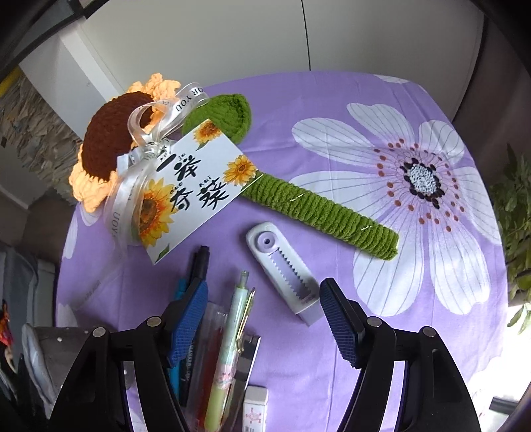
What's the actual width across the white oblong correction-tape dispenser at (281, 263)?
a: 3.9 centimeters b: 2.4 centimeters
b
